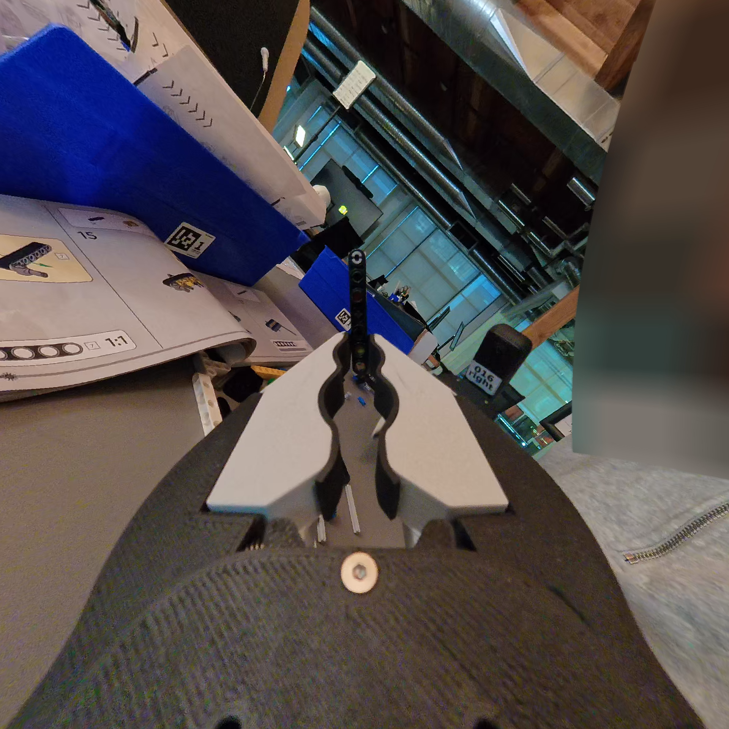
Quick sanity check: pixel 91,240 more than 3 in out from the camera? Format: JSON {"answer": true}
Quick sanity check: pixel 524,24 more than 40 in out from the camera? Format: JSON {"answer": true}
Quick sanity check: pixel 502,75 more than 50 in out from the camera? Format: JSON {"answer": true}
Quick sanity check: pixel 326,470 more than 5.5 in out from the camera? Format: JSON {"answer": false}
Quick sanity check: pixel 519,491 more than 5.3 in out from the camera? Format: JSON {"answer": false}
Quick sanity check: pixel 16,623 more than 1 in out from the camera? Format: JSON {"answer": true}
